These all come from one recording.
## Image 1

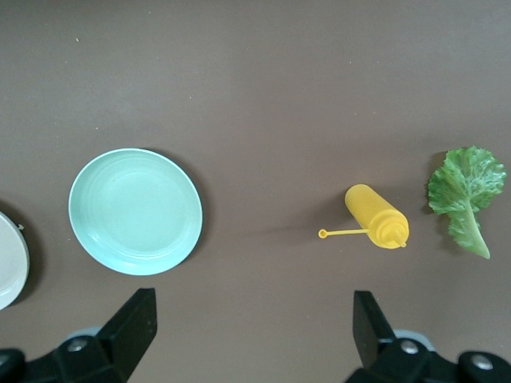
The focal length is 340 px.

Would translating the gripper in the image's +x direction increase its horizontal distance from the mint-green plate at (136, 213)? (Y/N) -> Y
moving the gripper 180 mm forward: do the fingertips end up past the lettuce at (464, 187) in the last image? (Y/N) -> N
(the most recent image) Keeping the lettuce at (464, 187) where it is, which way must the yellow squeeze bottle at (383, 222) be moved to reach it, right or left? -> right
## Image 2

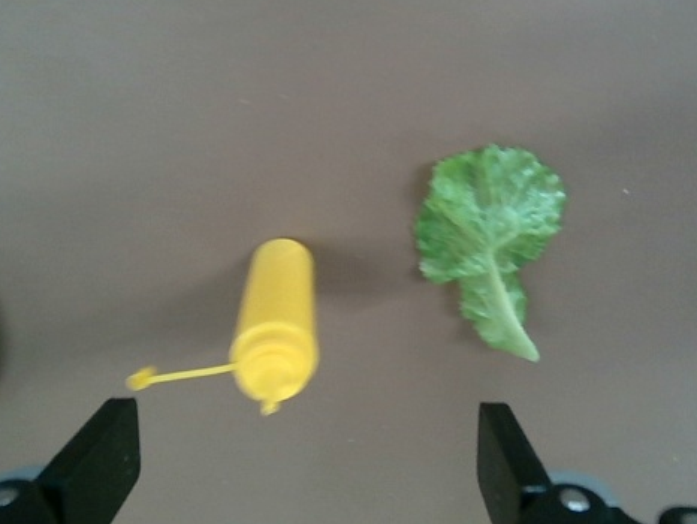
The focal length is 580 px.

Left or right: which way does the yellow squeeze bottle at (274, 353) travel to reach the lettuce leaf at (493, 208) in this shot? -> right
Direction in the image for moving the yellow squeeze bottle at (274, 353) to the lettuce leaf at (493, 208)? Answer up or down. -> up
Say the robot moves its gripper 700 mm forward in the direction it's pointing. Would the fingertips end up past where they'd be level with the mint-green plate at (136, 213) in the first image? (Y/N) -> Y
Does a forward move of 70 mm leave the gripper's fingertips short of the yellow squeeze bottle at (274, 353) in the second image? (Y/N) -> Y
